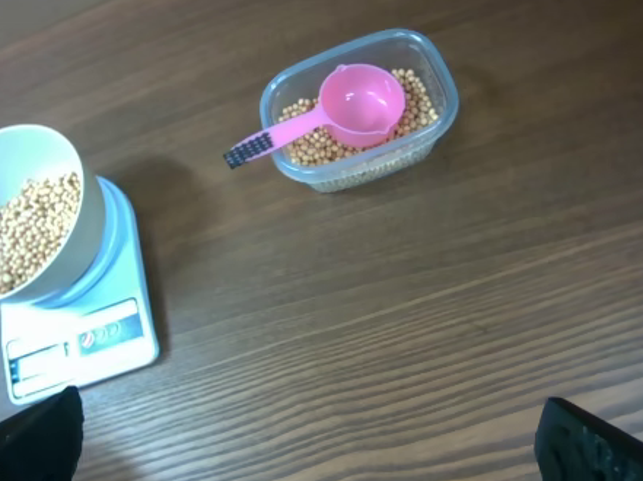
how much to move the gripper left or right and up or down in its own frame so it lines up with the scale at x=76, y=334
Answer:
left 22.0 centimetres, down 18.7 centimetres
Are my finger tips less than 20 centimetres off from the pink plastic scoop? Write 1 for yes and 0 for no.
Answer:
0
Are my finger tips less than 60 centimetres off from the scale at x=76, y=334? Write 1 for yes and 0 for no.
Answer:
1
